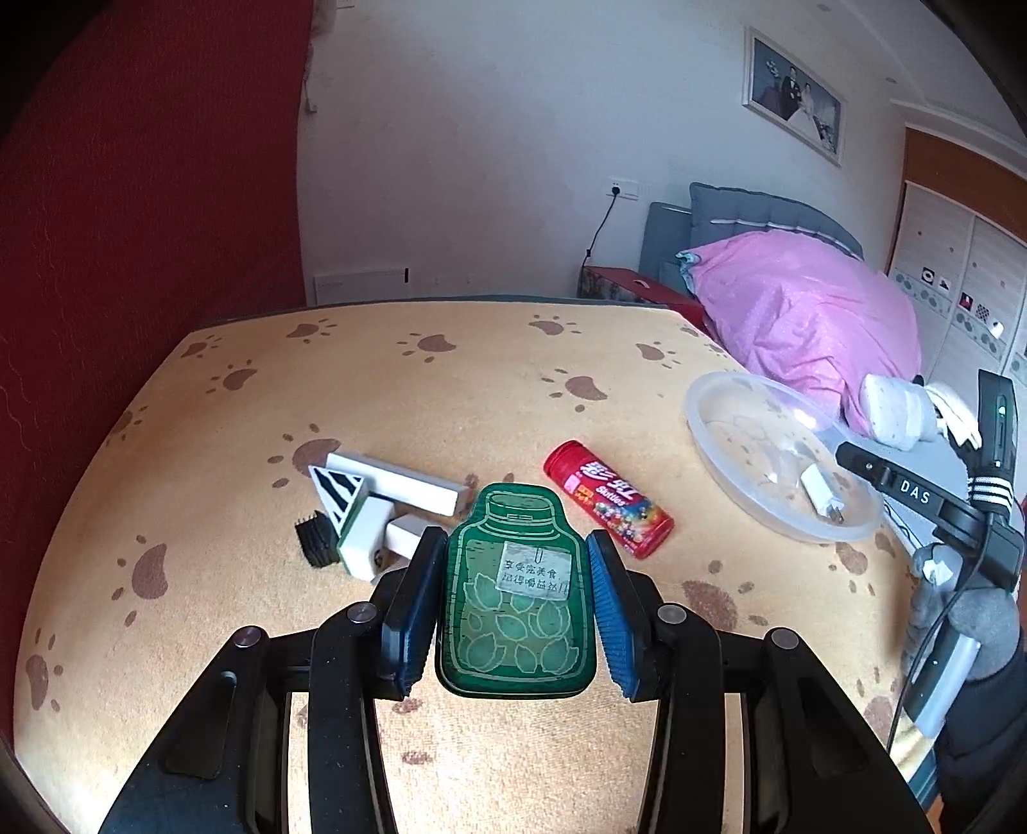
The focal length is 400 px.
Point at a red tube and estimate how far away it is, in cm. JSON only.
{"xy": [633, 519], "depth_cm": 21.8}
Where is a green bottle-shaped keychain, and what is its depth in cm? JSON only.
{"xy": [515, 623], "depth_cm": 9.2}
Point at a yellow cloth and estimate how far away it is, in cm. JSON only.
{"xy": [511, 765], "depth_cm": 13.0}
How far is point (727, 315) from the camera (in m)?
1.280
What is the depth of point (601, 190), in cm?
146.4
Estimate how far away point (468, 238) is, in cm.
147.5
